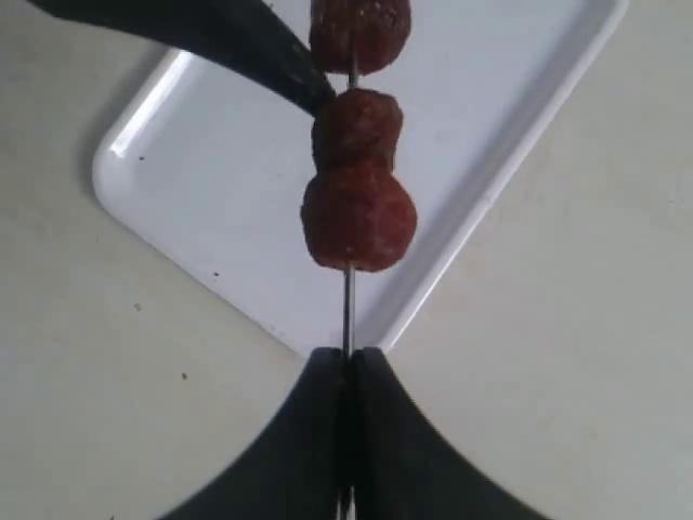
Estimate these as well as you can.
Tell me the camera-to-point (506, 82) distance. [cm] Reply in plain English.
From the lens, point (506, 82) is about 29.4 centimeters away.

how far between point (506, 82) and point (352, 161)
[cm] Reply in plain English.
Between point (506, 82) and point (352, 161), the distance is 21.9 centimeters.

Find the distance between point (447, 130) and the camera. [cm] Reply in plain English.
Point (447, 130) is at a depth of 29.3 centimeters.

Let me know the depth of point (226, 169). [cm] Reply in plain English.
In camera coordinates, point (226, 169) has a depth of 30.2 centimeters.

